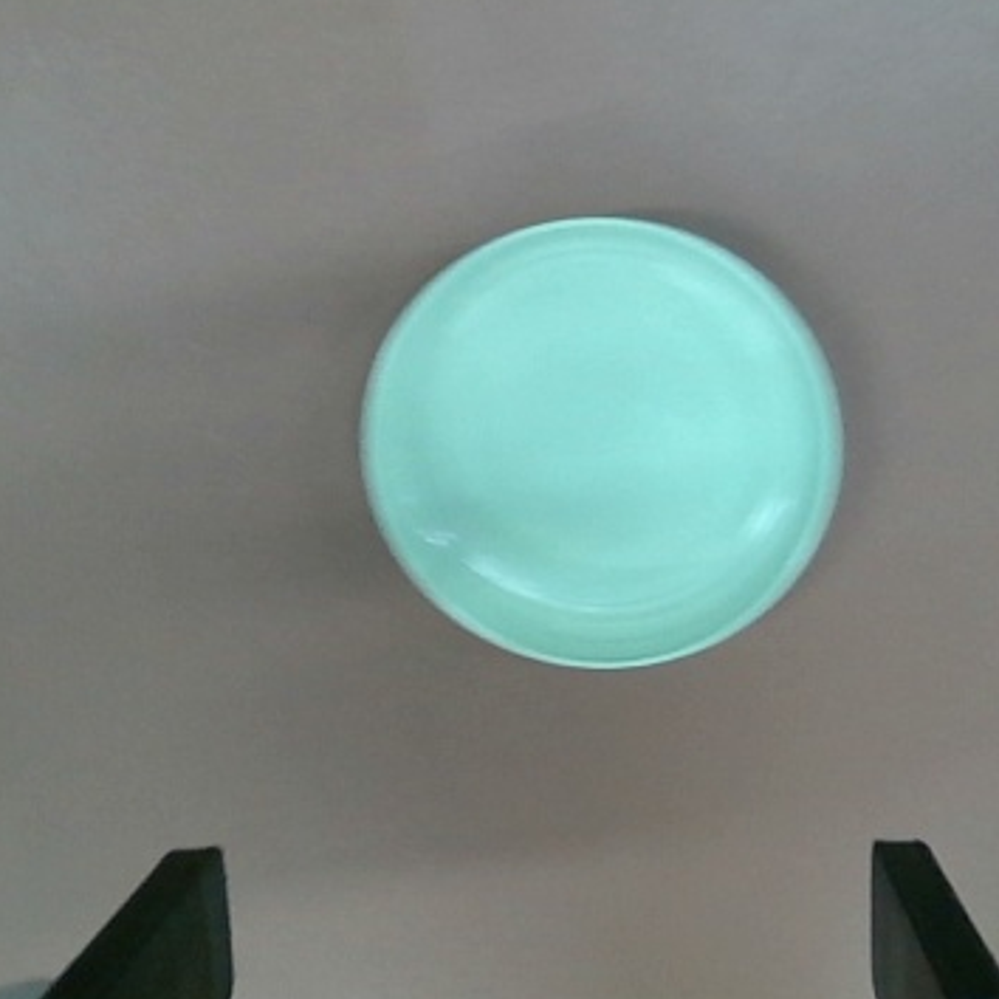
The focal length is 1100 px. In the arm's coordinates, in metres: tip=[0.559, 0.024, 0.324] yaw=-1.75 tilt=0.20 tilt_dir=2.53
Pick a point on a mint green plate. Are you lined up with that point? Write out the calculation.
Mint green plate: pixel (605, 419)
Going straight down, the gripper lands at: (649, 387)
Gap right in the picture ≈ -0.020 m
Gap up in the picture ≈ -0.014 m
Picture right, in the arm's axes = (cos(yaw), sin(yaw)) = (cos(-1.75), sin(-1.75)) = (-0.178, -0.984)
Picture up, in the arm's axes = (-sin(yaw), cos(yaw)) = (0.984, -0.178)
Move = gap right · picture right + gap up · picture up = -0.020 · (-0.178, -0.984) + (-0.014) · (0.984, -0.178) = (-0.010, 0.022) m
Target = tip + move = (0.559, 0.024) + (-0.010, 0.022) = (0.549, 0.046) m
Length of the move = √((-0.010)² + 0.022²) = 0.024 m
Lined up (within 0.02 m)? 0.024 ≥ 0.02, so no
